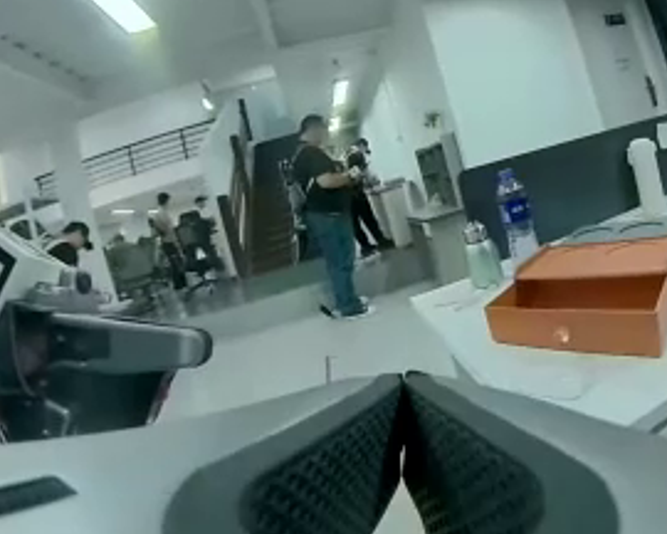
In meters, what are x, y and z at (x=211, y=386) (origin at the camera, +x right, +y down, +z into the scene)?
(-0.868, 0.855, 2.674)

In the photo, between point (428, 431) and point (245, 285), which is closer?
point (428, 431)

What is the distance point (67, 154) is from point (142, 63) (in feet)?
4.000

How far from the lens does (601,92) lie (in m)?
2.715

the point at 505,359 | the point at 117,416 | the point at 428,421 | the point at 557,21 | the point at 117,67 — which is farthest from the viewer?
the point at 117,67

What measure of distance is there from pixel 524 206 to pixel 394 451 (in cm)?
71.8

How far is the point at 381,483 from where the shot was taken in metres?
0.108

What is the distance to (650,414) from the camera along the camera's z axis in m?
0.262

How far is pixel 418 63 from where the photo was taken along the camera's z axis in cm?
295.2

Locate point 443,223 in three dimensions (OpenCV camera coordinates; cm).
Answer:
(89.0, -33.7, 291.8)

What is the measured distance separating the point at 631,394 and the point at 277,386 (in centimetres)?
229.2

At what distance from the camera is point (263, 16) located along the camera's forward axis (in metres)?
2.764

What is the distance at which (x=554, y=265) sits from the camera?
0.529 meters

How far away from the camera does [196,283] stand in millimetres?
4116

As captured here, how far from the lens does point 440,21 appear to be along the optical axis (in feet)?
8.385

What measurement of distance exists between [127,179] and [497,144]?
12.648 feet

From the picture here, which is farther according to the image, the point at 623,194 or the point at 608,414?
the point at 623,194

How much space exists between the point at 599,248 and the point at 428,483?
1.906 ft

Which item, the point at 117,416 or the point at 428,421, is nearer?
the point at 428,421

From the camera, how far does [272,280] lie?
4.031 meters

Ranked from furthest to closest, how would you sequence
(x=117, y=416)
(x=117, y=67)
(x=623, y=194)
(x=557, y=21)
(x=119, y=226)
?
(x=119, y=226)
(x=117, y=67)
(x=557, y=21)
(x=623, y=194)
(x=117, y=416)

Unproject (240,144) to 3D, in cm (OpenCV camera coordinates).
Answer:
(-104.9, -130.1, 394.0)

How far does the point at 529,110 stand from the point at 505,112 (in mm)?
260
